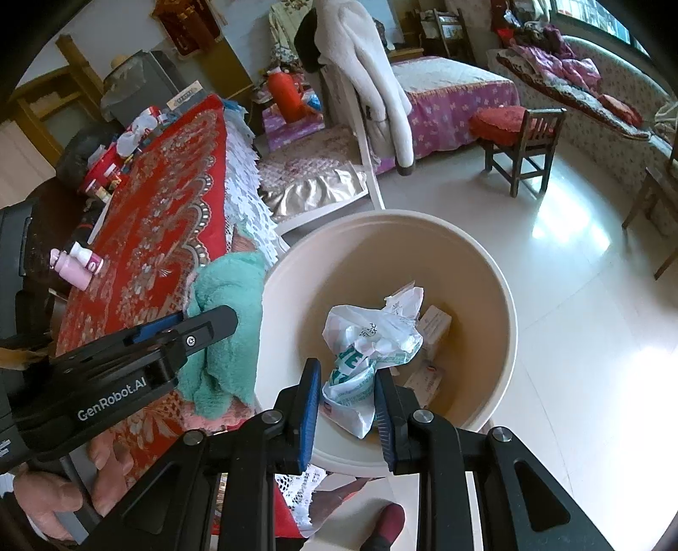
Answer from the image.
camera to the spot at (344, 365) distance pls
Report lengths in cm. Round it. That's 11 centimetres.
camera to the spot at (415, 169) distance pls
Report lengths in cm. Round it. That's 127 centimetres.
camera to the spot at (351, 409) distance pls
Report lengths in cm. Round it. That's 10 centimetres.
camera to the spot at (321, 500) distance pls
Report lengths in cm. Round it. That's 22 centimetres.
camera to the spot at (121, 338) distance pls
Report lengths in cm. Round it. That's 13 centimetres.
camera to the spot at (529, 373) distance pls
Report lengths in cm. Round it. That's 71 centimetres.
